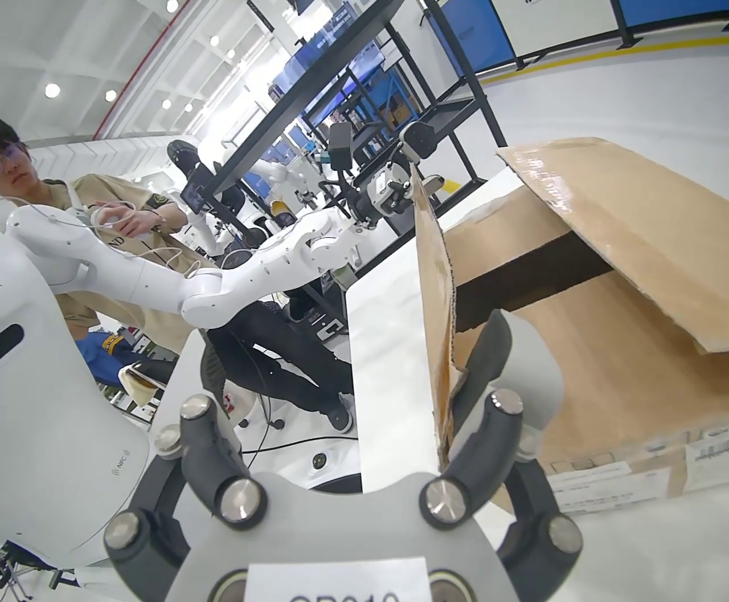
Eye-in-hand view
Q1. what depth is the spot at pixel 483,158 at
(Unit: feet)
A1. 6.5

Q2. I'm trying to figure out how much farther back the spot at pixel 211,75 is than the spot at pixel 412,313. Any idea (feet)?
A2. 11.6

Q3. what is distance of the spot at pixel 47,358 to the camera
(Unit: feet)
A3. 1.1

